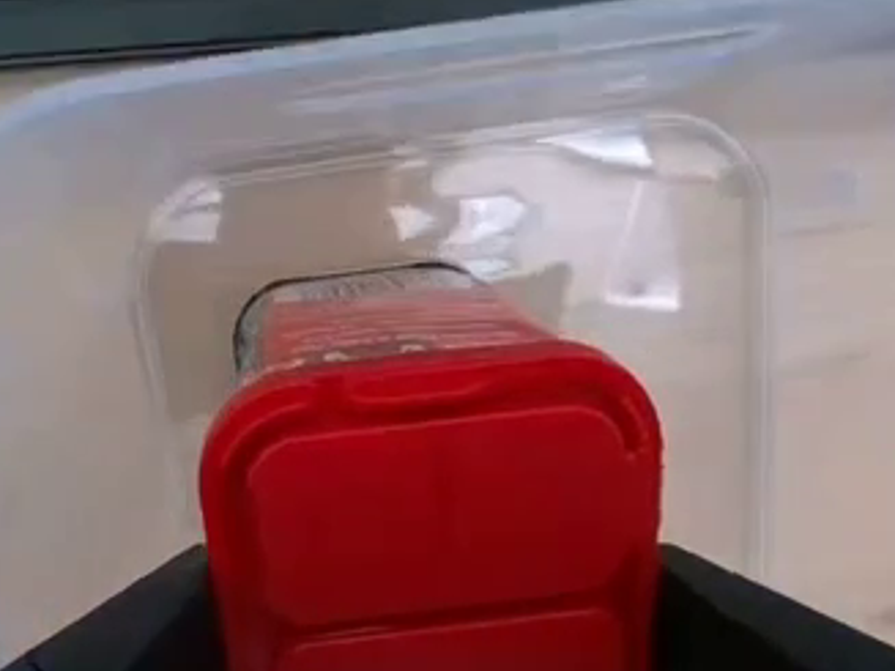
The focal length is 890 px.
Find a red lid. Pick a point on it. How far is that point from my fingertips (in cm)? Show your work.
Where the fingertips would meet: at (429, 596), depth ≈ 11.0 cm
Red lid: at (433, 483), depth ≈ 8.6 cm
Ahead = object depth - fingertip depth = 8.6 - 11.0 = -2.4 cm
Right of the fingertips ≈ -0.2 cm
Down from the fingertips ≈ -1.5 cm
Straight-line distance = √(ahead² + right² + down²) = √((-2.4)² + (-0.2)² + (-1.5)²) = 2.8 cm
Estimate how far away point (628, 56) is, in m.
0.156
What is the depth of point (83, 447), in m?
0.171
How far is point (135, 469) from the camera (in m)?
0.173
